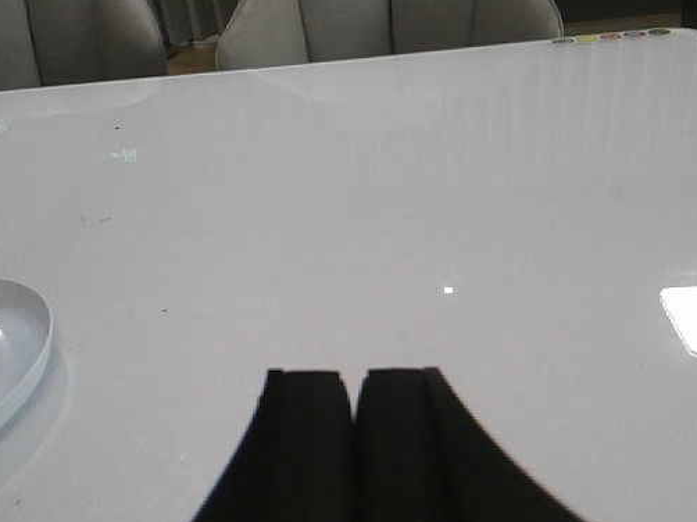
Query: Report the depth value at the spot at pixel (239,407). (Unit: mm) Tell me briefly.
Result: Close to 360 millimetres.
Query: please estimate depth for the spot at pixel (356,349)
(Unit: mm) Tell me briefly.
Result: Depth: 390 millimetres.
Query: Please report the distance between the lens and the spot at pixel (295,274). (Unit: mm) Tell me briefly.
Result: Roughly 462 millimetres.
Query: Need to know how much deeper the spot at pixel (52,382) is than the spot at pixel (519,497). (Unit: mm) Tell me briefly.
Result: By about 314 millimetres.
Query: Report the depth value at the spot at pixel (63,67). (Unit: mm) Tell me briefly.
Result: It's 1160 millimetres away.
Query: What's the range from the camera to the spot at pixel (367,403) (mm)? Tell me briefly.
Result: Roughly 107 millimetres.
